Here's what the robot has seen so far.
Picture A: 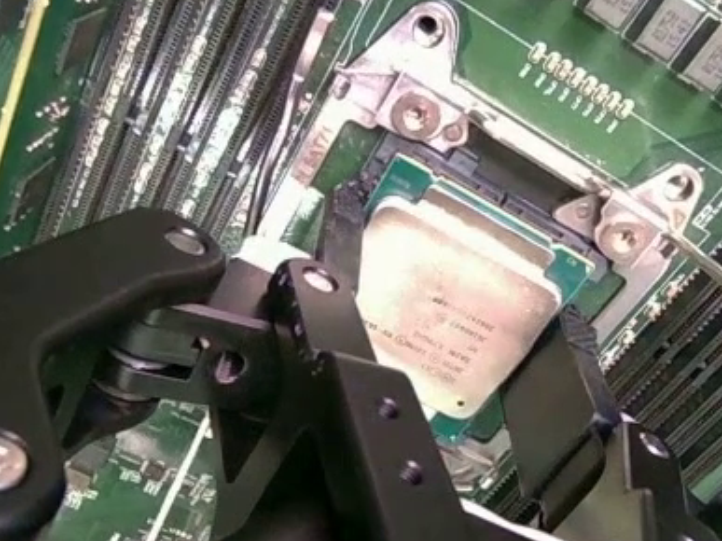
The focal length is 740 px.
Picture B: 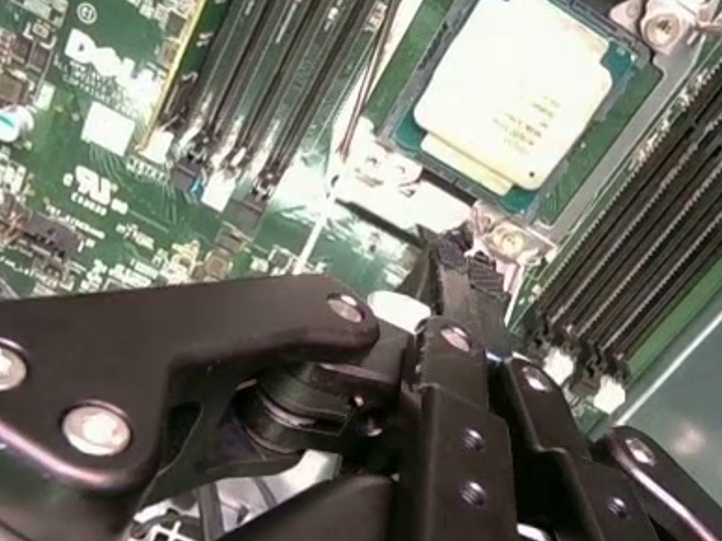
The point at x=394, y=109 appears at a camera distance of 21.0cm.
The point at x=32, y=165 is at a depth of 23.1cm.
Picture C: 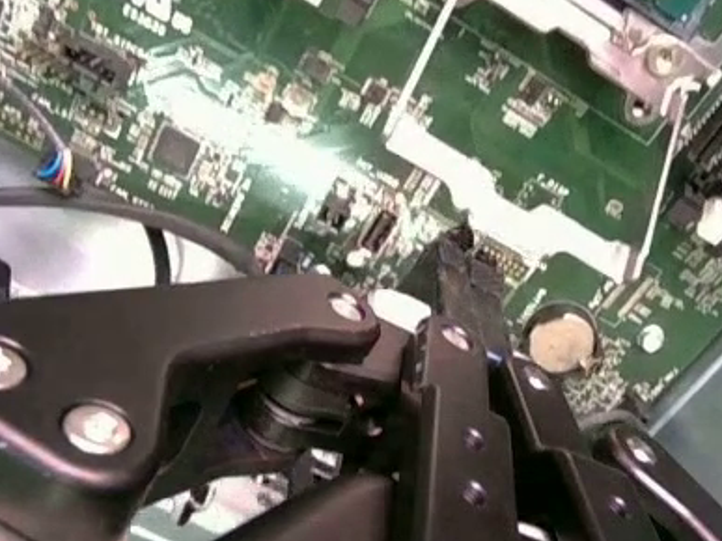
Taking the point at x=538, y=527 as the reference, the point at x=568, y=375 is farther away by 12.7cm.
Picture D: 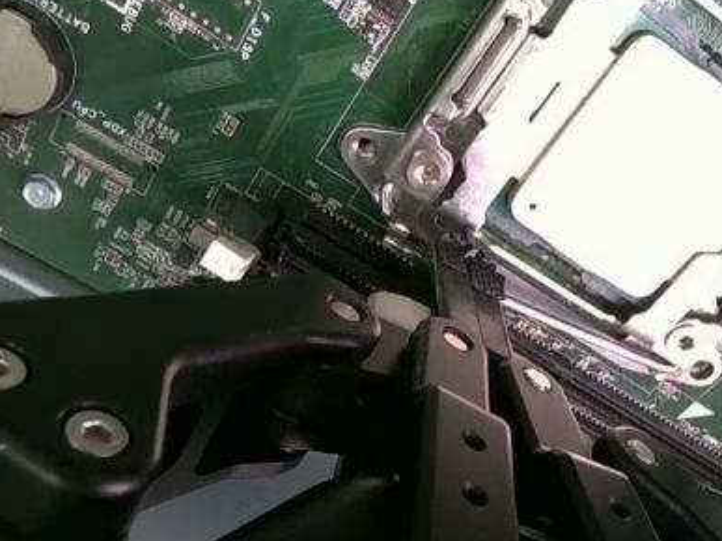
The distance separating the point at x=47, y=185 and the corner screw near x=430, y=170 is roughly 8.1cm.
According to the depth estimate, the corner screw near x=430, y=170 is 14.7cm from the camera.
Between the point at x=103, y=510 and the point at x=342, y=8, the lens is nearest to the point at x=103, y=510.
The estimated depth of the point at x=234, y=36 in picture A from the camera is 13.4cm.
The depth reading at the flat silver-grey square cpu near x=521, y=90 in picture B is 19.9cm.
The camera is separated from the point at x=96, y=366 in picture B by 7.7cm.
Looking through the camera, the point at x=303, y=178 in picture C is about 20.8cm away.
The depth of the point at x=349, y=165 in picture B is 21.5cm.
